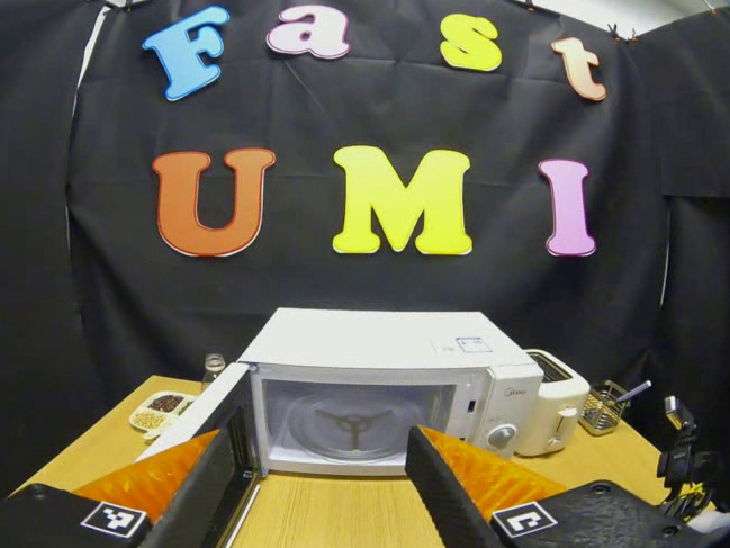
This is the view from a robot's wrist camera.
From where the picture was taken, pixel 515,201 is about 83.8cm away.
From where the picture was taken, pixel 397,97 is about 79.0cm away.
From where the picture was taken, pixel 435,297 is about 85.1cm away.
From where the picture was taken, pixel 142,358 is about 77.1cm away.
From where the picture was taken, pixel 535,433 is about 49.2cm away.
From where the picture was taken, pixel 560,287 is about 86.8cm away.
